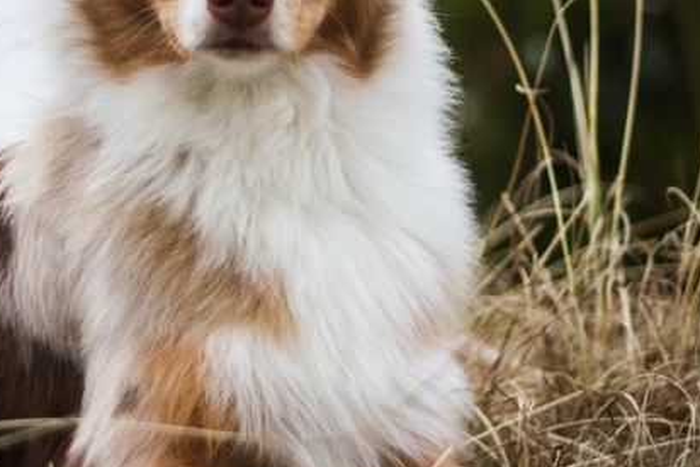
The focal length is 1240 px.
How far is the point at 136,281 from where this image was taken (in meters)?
2.91

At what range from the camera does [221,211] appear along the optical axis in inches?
117

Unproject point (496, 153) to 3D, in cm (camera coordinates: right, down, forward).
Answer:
(100, -55, 842)

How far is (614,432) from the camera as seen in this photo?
11.6ft

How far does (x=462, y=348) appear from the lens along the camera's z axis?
132 inches

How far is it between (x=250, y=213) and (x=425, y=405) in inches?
24.7

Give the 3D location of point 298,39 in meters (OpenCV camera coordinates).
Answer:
(-0.13, -0.47, 2.96)

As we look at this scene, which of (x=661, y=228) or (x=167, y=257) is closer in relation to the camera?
(x=167, y=257)

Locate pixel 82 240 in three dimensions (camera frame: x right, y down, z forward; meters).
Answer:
(-0.65, 0.02, 3.00)

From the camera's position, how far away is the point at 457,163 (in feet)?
11.4

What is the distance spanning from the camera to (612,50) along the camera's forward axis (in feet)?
27.1

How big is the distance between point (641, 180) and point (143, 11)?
18.8ft

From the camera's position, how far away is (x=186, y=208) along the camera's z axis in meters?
2.98

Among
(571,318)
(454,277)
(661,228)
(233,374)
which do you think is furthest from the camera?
(661,228)

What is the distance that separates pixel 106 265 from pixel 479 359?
4.47 feet

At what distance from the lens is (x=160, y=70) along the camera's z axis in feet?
10.1

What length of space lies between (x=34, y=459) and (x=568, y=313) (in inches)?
69.4

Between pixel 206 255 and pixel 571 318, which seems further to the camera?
pixel 571 318

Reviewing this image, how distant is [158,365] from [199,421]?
16cm

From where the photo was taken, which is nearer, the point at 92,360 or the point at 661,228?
the point at 92,360

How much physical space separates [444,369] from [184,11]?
109 cm

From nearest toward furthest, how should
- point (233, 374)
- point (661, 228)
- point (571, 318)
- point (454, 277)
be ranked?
point (233, 374), point (454, 277), point (571, 318), point (661, 228)

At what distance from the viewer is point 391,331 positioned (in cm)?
301
